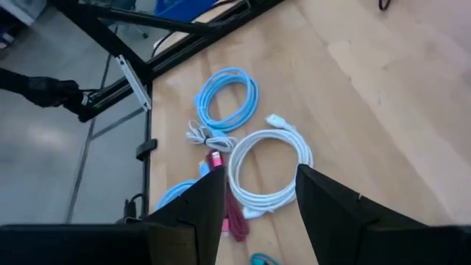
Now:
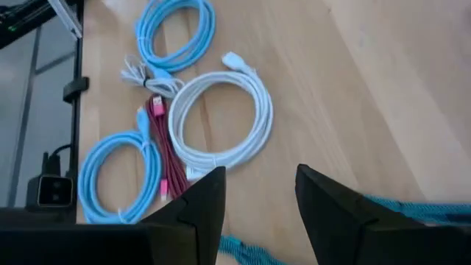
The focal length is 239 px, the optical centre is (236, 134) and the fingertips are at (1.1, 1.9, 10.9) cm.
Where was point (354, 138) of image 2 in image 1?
[384, 177]
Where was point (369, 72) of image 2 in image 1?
[390, 124]
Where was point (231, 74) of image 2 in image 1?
[275, 131]
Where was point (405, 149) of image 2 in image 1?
[431, 184]
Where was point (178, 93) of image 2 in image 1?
[233, 148]
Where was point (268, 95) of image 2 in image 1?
[307, 146]
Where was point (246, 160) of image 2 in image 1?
[293, 200]
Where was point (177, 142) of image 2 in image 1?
[235, 186]
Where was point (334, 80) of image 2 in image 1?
[361, 132]
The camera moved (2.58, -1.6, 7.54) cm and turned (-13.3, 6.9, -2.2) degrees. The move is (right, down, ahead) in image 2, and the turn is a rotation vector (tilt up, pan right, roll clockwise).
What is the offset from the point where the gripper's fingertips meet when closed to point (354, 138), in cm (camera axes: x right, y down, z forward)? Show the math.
In image 1: (384, 177)
Lens distortion: small
Without the rotation = (384, 177) rotated by (13.3, -6.9, 2.2) degrees = (344, 125)
Parallax in y = 125 − 138 = -13 px
Pixels from centre = 125 − 134 = -9 px
Depth = (focal length × move down − pixels from centre × move ahead) / parallax = (239 × (-1.6) − (-9) × 7.54) / (-13) = (-382.4 − (-67.86)) / (-13) = -314.54 / (-13) = 24.2 cm
Right of the camera = (x − centre x) × depth / focal length = (354 − 236) × 24.2 / 239 = 11.9 cm
Down from the camera = (y − centre y) × depth / focal length = (138 − 134) × 24.2 / 239 = 0.4 cm
Offset = (right, down, depth) − fingertips = (11.9, 0.4, 24.2) − (1.1, 1.9, 10.9) = (10.8, -1.5, 13.3) cm
Is that point where the fingertips would close? no
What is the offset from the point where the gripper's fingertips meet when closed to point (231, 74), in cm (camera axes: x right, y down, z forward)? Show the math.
In image 1: (275, 131)
Lens distortion: small
Without the rotation = (275, 131) rotated by (13.3, -6.9, 2.2) degrees = (248, 76)
Parallax in x = 248 − 231 = 17 px
Pixels from centre = 248 − 236 = 12 px
Depth = (focal length × move right − pixels from centre × move ahead) / parallax = (239 × 2.58 − 12 × 7.54) / 17 = (616.62 − 90.48) / 17 = 526.14 / 17 = 30.9 cm
Right of the camera = (x − centre x) × depth / focal length = (231 − 236) × 30.9 / 239 = -0.6 cm
Down from the camera = (y − centre y) × depth / focal length = (74 − 134) × 30.9 / 239 = -7.8 cm
Offset = (right, down, depth) − fingertips = (-0.6, -7.8, 30.9) − (1.1, 1.9, 10.9) = (-1.7, -9.7, 20.0) cm
Is that point where the fingertips would close? no
